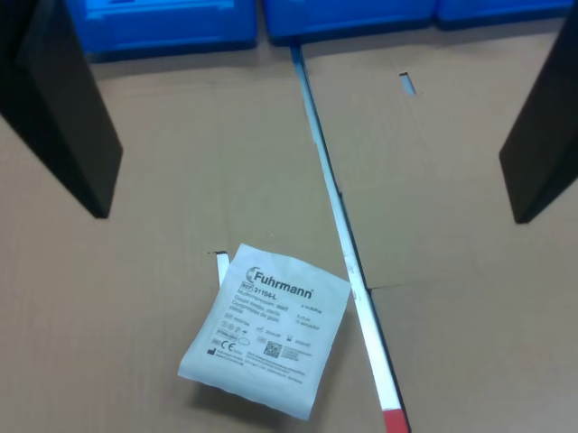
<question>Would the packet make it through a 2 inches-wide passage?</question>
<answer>No</answer>
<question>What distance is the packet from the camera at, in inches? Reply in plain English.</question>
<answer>The depth is 12.3 inches.</answer>
